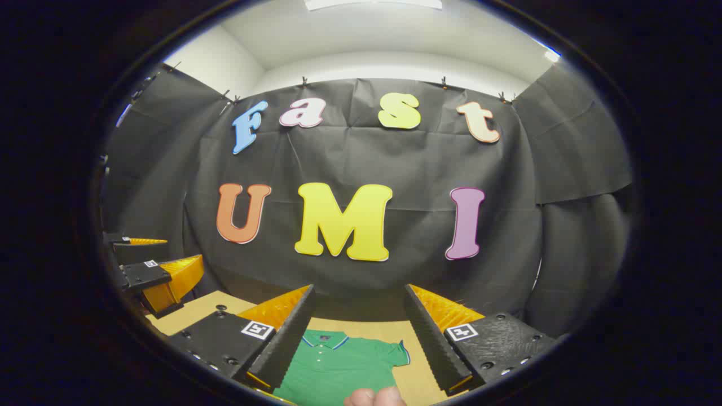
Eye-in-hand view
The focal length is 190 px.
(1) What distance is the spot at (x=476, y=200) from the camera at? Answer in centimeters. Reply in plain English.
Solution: Close to 63.0 cm.
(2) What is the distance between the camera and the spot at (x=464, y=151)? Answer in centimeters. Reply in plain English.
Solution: Maybe 64.4 cm.
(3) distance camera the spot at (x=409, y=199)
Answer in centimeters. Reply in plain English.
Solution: 65.5 cm, roughly.
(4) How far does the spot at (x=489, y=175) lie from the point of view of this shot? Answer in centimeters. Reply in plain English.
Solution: About 62.2 cm from the camera.
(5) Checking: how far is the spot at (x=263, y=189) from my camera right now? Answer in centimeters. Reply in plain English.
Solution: 69.6 cm from the camera.
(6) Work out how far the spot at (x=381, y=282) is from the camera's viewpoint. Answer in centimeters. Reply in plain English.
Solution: Roughly 64.2 cm.
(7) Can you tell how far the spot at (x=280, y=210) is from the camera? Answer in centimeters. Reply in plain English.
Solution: Its depth is about 69.1 cm.
